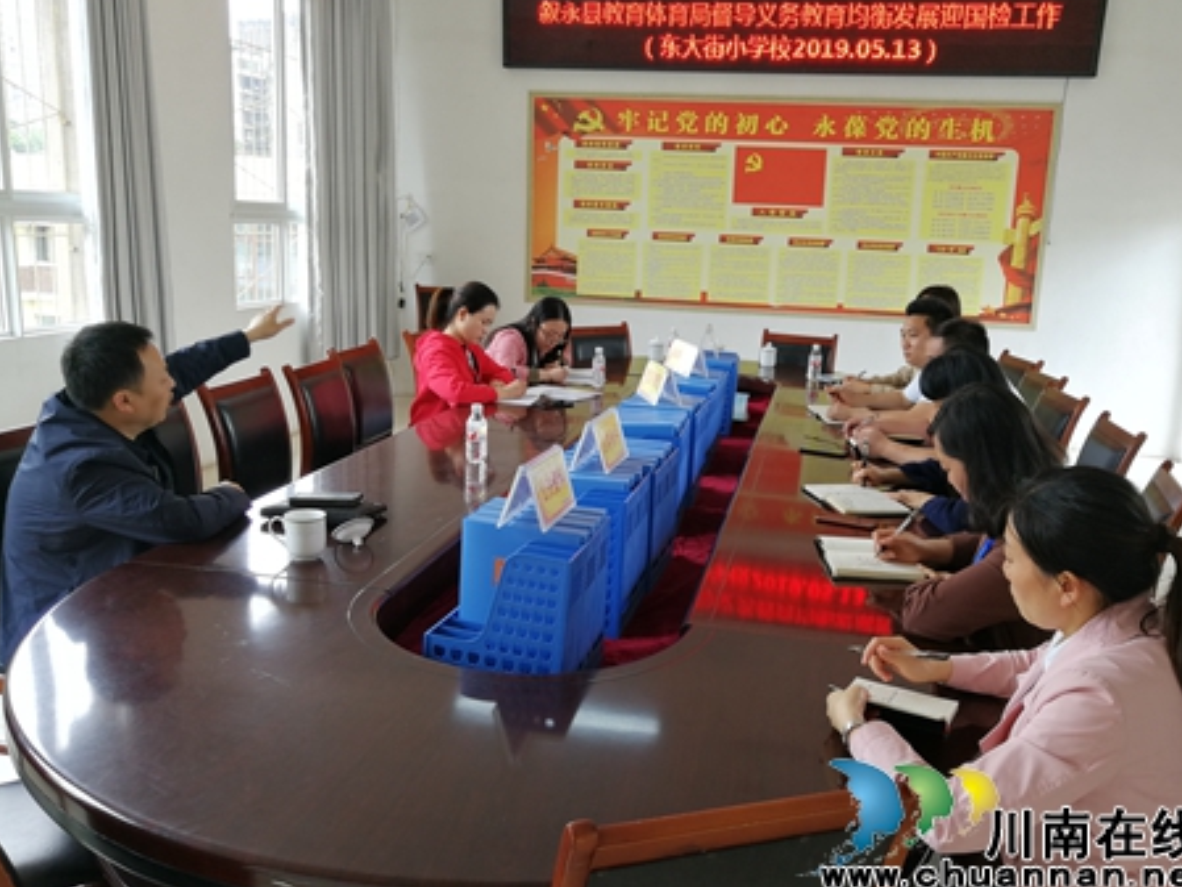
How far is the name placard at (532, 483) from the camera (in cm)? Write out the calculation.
Endpoints: (546, 449), (546, 531)
True size ≈ 15.3 cm
Size in pixels = 531 − 449 = 82 px
Focal length ≈ 1030 px
Depth = focal length × true size / size in pixels = 1030 × 15.3 / 82 = 192.2 cm
